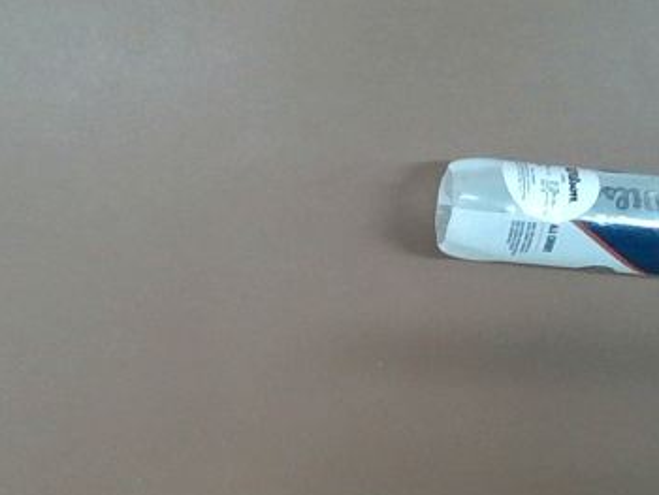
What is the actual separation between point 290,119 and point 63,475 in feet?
1.20

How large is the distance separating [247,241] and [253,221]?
0.69 inches

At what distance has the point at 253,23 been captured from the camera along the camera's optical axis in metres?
0.56

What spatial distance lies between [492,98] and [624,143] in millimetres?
110

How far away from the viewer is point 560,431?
0.62m

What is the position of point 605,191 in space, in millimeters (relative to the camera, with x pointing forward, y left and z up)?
(527, -195, 39)

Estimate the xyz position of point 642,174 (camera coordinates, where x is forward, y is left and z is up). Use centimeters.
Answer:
(58.9, -24.7, 5.7)

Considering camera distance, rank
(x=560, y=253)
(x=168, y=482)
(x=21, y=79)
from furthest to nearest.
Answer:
(x=168, y=482)
(x=21, y=79)
(x=560, y=253)

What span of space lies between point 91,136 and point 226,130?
0.351 ft

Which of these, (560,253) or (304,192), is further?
(304,192)

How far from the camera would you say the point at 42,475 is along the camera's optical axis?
0.62m

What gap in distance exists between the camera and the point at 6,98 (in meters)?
0.57

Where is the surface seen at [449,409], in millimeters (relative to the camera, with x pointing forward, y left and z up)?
(618, -102, -139)

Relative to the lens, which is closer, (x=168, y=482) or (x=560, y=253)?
(x=560, y=253)

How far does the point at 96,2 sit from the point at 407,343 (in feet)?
1.19

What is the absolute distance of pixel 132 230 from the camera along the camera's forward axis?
0.59 meters

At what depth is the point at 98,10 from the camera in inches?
22.06

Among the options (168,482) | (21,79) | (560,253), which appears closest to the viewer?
(560,253)

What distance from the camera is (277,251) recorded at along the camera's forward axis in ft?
1.95

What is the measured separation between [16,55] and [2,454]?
337mm

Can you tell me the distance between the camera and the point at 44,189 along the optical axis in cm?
58.1

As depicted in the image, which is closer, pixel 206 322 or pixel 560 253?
pixel 560 253

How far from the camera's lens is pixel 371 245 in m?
0.59
